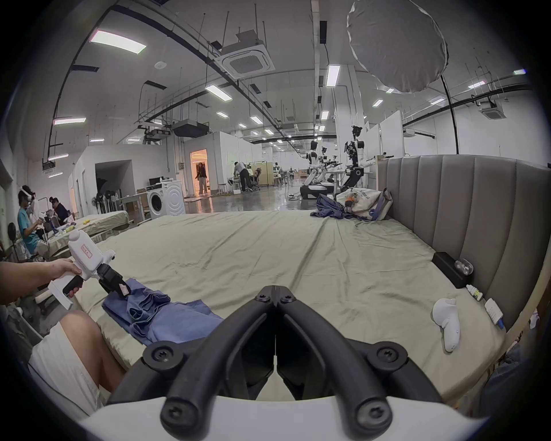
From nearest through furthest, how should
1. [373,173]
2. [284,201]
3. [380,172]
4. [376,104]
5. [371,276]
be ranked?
[371,276], [380,172], [373,173], [284,201], [376,104]

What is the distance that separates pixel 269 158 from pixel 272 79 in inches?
147.33

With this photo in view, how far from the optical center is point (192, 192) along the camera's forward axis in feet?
23.635

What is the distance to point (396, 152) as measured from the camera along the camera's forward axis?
2.087m

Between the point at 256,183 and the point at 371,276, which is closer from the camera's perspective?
the point at 371,276

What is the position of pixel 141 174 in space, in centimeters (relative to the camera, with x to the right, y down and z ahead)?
(-596.6, -209.1, 551.2)

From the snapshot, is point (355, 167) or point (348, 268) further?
point (355, 167)

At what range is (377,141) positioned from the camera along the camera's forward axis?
9.317 ft

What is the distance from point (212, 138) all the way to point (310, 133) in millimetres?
4759

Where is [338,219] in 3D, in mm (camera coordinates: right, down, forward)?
(358, -8, 877)

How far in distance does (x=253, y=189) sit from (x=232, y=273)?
22.496ft

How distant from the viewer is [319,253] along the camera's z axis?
1.750ft

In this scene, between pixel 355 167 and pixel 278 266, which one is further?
pixel 355 167

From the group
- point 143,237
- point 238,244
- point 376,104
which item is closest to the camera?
point 238,244

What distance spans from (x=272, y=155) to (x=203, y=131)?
11.688 feet

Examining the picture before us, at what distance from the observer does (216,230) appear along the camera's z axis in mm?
861

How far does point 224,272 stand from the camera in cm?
46.2

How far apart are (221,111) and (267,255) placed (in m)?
8.458

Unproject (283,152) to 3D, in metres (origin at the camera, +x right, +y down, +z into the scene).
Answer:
(0.401, -3.284, 7.380)

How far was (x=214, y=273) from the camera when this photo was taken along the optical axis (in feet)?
1.497

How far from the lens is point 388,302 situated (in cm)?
27.6

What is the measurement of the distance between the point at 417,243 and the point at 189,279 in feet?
2.692

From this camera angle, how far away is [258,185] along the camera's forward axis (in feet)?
24.490
